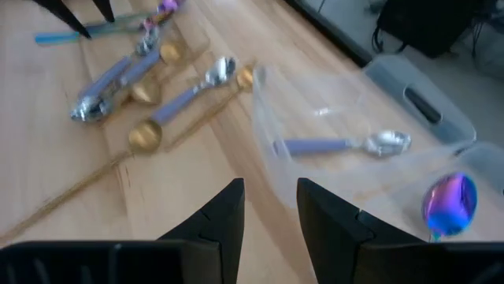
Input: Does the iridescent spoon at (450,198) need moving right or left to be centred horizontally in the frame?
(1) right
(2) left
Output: 2
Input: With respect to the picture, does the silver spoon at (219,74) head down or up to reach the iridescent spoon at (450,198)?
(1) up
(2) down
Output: 2
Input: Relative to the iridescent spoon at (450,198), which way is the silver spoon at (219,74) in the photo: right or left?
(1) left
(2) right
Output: 1
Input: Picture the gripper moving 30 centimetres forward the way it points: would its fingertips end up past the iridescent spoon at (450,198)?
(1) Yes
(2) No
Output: 1
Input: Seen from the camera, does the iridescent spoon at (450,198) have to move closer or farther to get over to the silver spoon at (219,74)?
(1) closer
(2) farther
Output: 2
